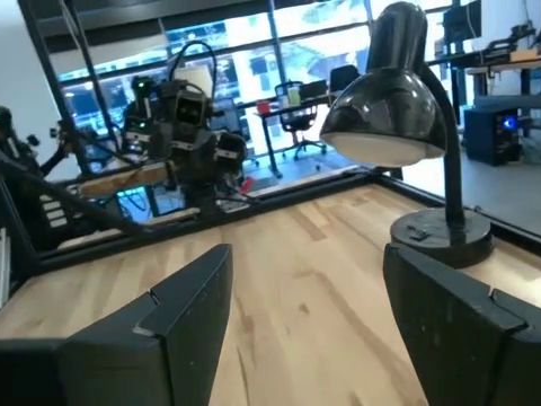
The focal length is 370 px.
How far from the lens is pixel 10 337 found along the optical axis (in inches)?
20.11

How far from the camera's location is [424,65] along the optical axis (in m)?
0.37

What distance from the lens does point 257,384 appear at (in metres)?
0.34

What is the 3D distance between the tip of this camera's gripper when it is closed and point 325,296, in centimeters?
35.2

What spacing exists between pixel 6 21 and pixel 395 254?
394.5 cm

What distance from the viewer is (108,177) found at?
1706 millimetres

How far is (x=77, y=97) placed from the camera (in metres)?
3.71

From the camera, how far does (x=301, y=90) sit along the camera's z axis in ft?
14.17

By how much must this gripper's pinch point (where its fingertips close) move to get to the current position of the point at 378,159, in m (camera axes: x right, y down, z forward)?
(0.094, -0.061, 0.255)

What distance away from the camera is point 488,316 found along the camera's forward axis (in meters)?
0.07

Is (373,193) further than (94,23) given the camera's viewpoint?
No

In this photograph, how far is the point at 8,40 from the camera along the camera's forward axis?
10.019 feet

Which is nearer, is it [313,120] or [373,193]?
[373,193]

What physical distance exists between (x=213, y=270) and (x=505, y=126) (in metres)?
3.83

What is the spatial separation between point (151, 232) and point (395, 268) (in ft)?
2.31

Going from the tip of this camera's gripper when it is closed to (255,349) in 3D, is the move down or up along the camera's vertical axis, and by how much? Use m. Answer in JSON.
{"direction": "down", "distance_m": 0.133}

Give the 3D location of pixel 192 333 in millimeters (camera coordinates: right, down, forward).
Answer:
(-14, 24, 68)

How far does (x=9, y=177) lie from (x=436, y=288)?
77.5 centimetres

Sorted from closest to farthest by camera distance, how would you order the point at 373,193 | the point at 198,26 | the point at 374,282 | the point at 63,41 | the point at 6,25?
the point at 374,282 < the point at 373,193 < the point at 6,25 < the point at 63,41 < the point at 198,26

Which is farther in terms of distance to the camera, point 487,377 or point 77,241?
point 77,241

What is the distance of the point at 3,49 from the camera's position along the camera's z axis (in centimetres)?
305.8

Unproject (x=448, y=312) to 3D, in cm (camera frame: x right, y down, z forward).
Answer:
(3.8, 2.3, 7.6)

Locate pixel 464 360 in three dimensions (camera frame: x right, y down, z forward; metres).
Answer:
(0.039, 0.031, 0.071)

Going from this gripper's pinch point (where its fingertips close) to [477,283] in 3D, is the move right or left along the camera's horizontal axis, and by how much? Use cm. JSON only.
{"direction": "right", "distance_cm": 3.2}

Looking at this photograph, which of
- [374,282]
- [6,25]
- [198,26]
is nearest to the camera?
[374,282]

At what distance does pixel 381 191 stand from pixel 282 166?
13.209 feet

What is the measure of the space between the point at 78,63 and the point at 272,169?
7.916 ft
